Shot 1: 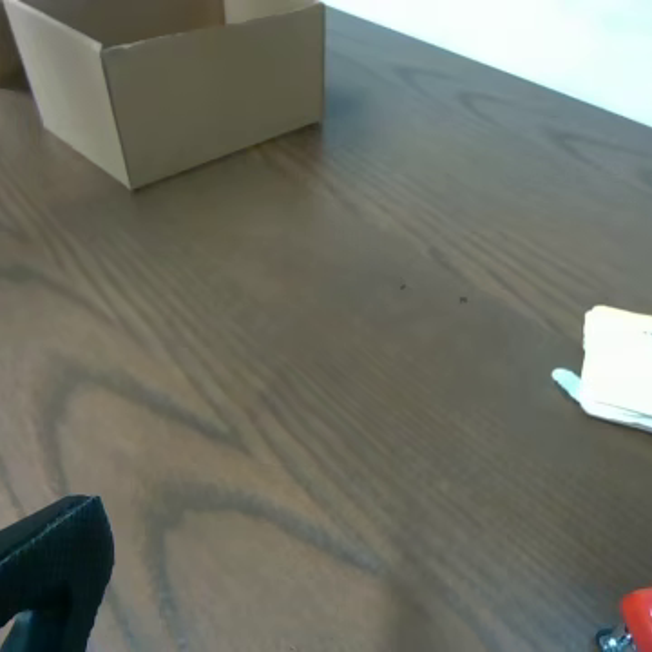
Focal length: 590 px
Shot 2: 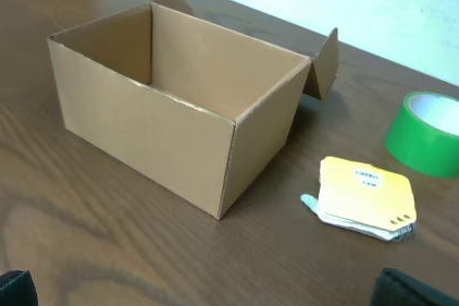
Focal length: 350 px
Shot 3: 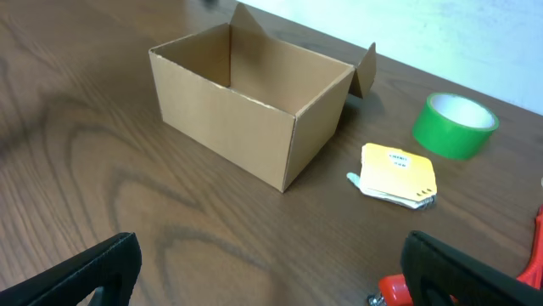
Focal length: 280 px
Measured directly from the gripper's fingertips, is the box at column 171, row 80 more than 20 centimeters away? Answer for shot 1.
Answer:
yes
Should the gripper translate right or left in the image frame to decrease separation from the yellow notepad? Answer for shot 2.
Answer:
right
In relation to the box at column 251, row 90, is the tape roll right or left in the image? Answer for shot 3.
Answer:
right
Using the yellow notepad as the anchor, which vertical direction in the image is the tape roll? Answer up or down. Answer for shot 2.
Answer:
up
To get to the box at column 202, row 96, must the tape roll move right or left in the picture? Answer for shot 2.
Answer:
left
